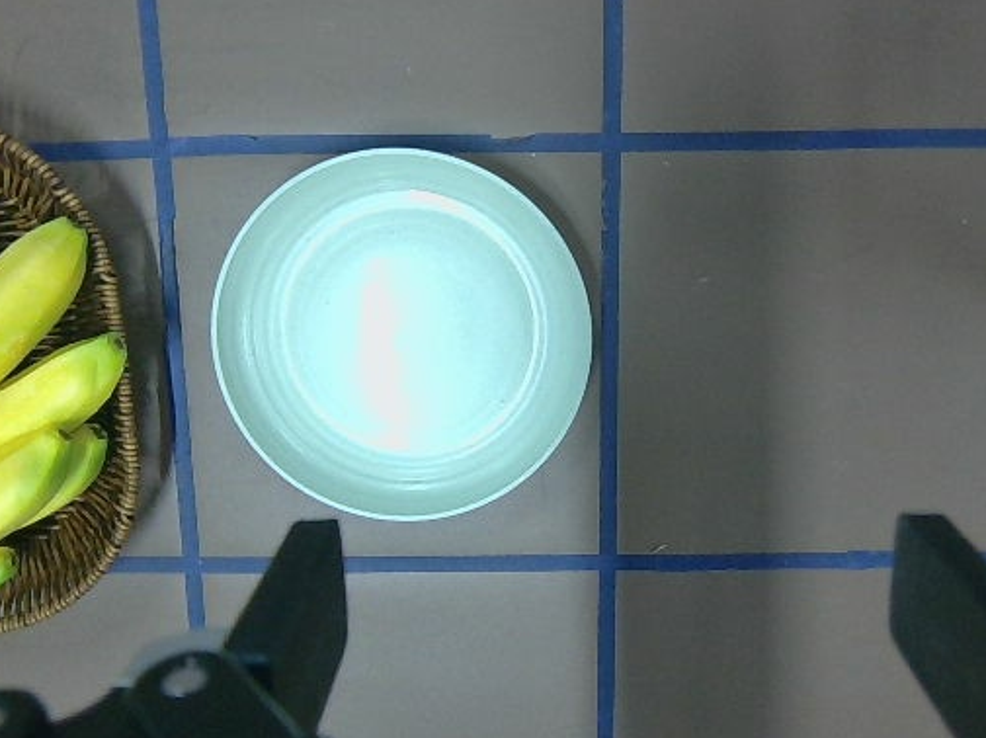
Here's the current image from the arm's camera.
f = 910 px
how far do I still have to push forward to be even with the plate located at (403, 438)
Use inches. 13.0 in.
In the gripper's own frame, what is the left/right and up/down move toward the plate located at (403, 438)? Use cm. Left by 10.1 cm; down by 9.9 cm.
